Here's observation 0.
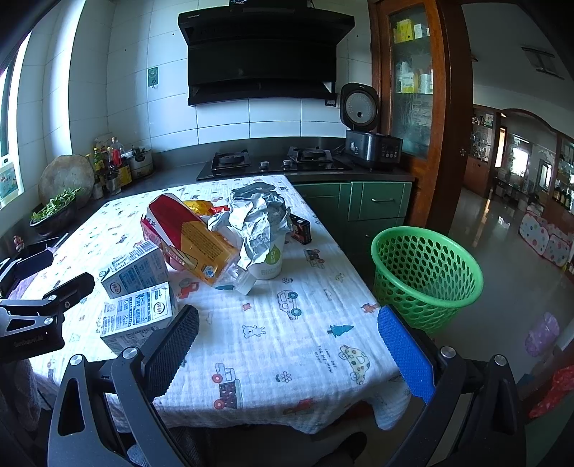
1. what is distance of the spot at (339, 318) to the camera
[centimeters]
26.2 cm
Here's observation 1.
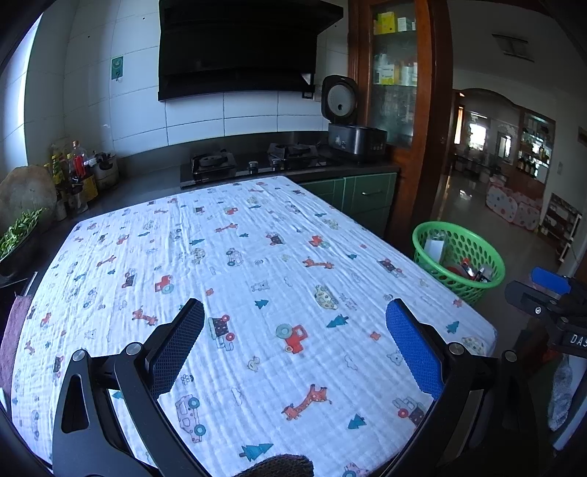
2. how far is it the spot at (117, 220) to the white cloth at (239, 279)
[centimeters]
47.5 cm
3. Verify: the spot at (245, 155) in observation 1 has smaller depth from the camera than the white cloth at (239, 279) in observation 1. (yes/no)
no
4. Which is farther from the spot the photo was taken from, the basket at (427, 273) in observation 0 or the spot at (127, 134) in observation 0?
the spot at (127, 134) in observation 0
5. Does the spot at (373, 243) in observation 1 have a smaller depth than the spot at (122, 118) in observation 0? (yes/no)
yes
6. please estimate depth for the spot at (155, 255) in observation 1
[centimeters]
37.7 cm
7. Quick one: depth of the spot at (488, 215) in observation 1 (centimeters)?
253.0 cm
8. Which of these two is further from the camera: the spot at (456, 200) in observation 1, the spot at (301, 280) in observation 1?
the spot at (456, 200) in observation 1
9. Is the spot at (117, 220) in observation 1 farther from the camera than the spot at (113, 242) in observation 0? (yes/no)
yes
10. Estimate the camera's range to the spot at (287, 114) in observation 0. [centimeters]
122.3 cm
